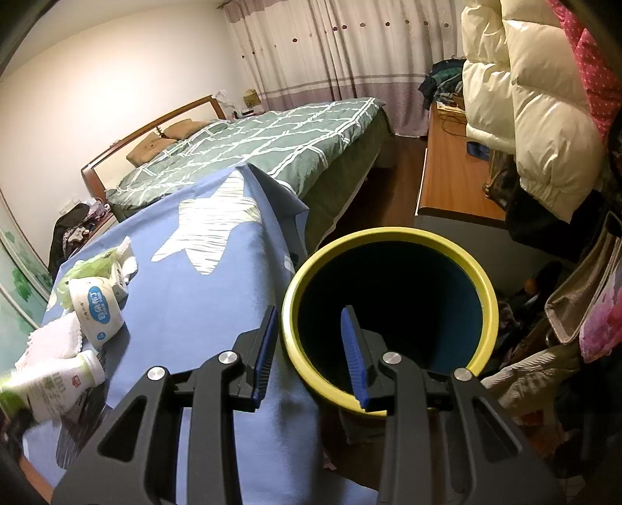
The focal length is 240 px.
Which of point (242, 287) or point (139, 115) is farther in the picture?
point (139, 115)

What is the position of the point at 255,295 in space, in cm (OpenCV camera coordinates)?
(-4.9, 3.8, 21.8)

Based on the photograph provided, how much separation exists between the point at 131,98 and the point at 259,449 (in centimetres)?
301.2

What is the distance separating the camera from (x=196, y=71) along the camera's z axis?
2136mm

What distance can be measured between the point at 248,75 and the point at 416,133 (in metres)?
2.454

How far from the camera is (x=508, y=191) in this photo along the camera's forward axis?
410mm

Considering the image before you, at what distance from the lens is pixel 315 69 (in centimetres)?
229.6

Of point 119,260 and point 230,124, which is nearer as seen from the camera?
point 119,260

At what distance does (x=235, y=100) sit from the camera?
282.1 cm

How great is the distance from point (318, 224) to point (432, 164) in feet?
1.724

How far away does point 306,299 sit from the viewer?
0.280 metres

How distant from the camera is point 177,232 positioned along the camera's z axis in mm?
345

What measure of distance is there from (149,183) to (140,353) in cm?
169.7

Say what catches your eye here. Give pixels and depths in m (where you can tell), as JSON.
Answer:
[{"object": "white bowl-shaped tub", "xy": [97, 311]}, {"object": "yellow-rimmed bin", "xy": [389, 237], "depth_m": 0.307}, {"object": "blue star-print cloth", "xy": [218, 311], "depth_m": 0.212}]

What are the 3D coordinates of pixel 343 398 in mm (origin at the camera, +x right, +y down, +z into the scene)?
(28, 117, 169)

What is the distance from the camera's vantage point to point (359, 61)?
79.53 inches

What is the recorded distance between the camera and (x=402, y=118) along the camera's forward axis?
2270mm

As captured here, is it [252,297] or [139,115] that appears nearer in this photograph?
[252,297]
